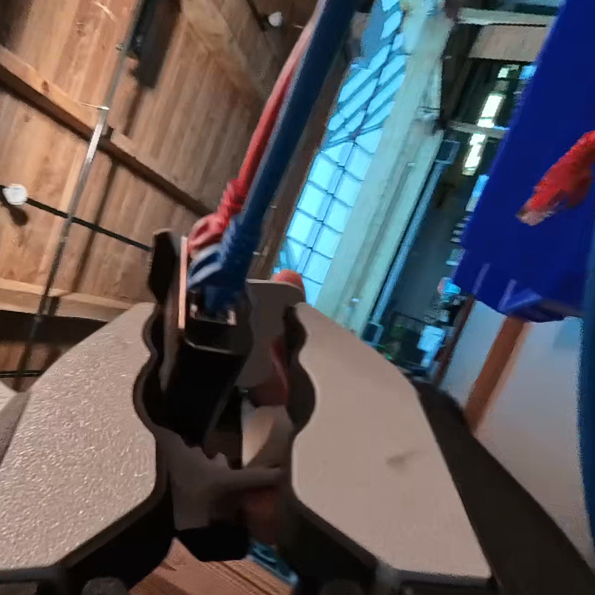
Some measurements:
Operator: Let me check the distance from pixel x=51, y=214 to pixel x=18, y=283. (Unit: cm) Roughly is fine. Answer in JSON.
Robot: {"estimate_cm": 56}
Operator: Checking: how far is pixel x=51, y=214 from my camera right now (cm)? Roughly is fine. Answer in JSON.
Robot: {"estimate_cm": 314}
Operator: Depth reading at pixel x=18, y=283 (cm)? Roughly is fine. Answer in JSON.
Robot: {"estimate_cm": 292}
